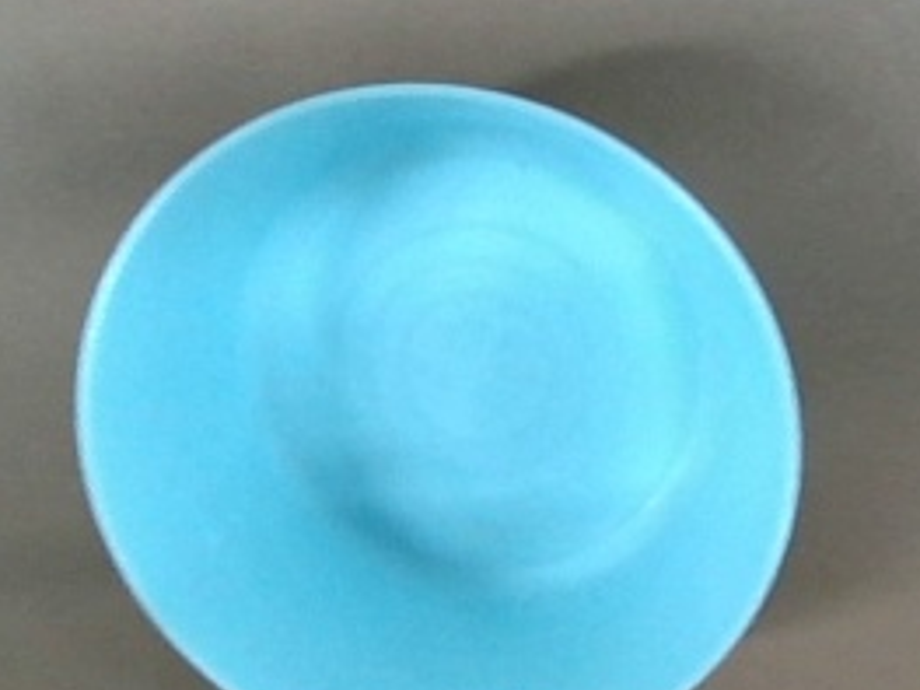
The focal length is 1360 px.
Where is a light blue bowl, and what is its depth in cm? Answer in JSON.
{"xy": [442, 436], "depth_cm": 26.0}
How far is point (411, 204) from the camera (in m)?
0.249
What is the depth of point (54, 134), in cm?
25.8
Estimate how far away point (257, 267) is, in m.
0.248
